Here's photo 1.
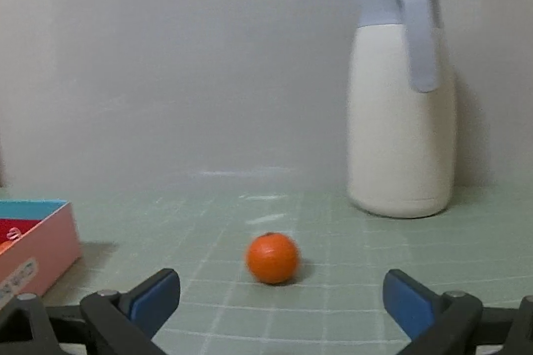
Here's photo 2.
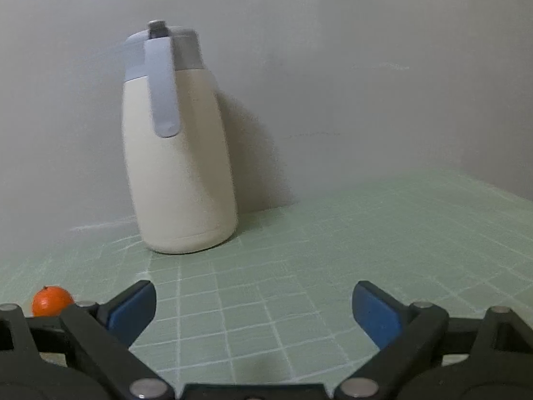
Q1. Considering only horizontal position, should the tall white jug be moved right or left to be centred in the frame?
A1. right

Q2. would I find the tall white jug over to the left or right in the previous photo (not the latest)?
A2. right

